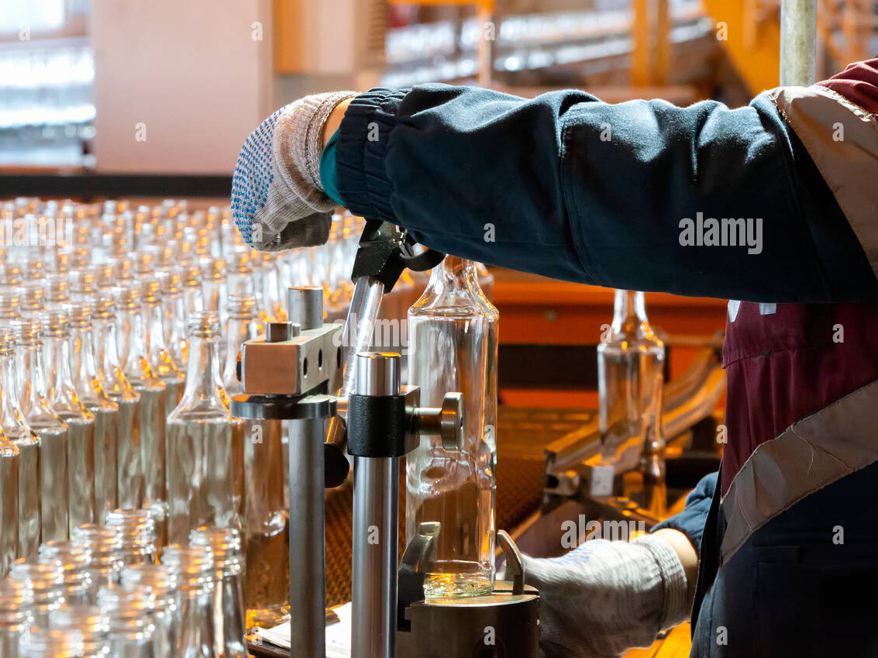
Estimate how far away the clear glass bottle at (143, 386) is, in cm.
256.2
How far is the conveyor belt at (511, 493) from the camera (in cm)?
315.1
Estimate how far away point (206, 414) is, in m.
2.461
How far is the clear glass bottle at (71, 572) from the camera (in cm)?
217.2
